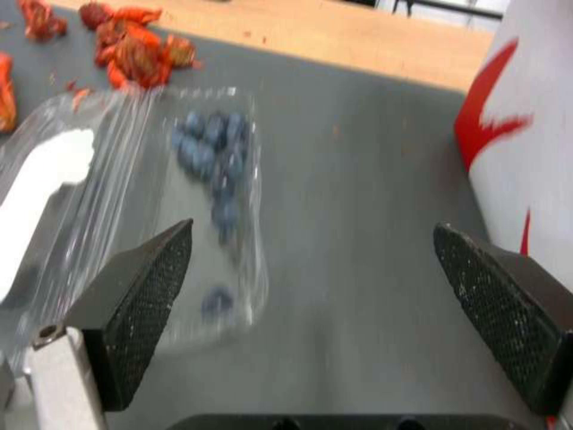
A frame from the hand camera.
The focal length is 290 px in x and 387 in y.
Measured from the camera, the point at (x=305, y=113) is 34 centimeters away.
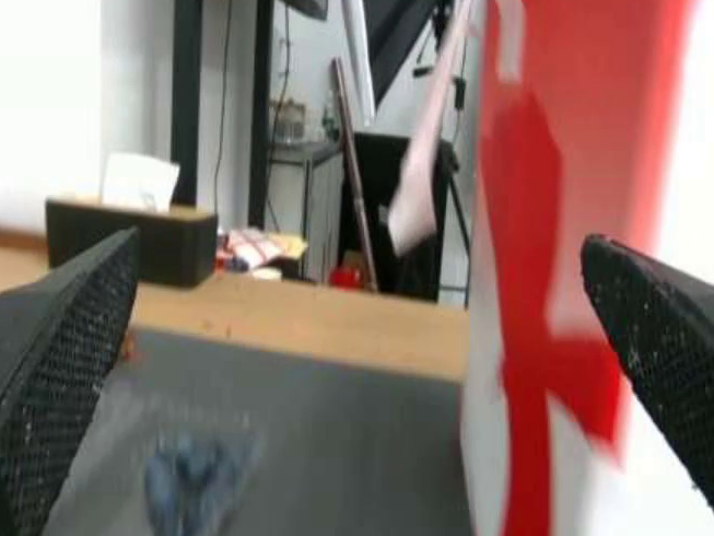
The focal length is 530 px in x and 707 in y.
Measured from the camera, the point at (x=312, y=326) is 68 centimeters away.
